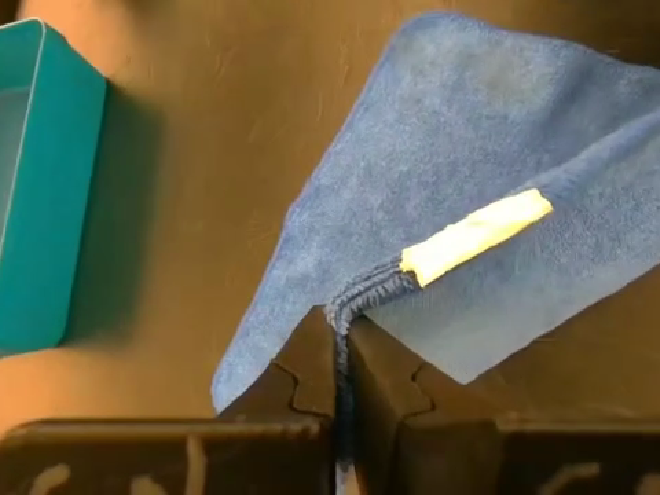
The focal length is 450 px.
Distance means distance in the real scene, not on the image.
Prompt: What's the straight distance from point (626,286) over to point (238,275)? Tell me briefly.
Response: 210 mm

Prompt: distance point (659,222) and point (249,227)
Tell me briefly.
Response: ~215 mm

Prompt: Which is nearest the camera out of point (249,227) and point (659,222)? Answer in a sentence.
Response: Point (659,222) is closer.

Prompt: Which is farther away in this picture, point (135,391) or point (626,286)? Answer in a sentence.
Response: Point (135,391) is deeper.

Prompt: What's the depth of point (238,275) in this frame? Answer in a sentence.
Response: Point (238,275) sits about 289 mm away.

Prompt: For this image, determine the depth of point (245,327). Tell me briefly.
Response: Roughly 279 mm from the viewpoint.

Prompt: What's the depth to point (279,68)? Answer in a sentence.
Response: It's 308 mm away.

